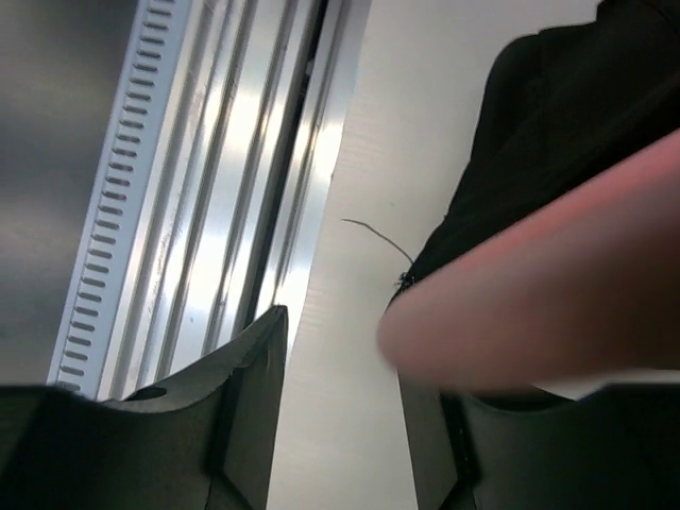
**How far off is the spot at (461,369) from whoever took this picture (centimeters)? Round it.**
9 cm

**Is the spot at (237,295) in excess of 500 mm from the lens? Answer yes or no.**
No

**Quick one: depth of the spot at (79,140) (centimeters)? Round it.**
31 cm

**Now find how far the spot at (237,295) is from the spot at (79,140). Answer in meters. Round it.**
0.17 m

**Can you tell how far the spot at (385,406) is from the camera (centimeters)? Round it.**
29 cm

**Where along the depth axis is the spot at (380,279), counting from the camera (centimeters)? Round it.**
30 cm

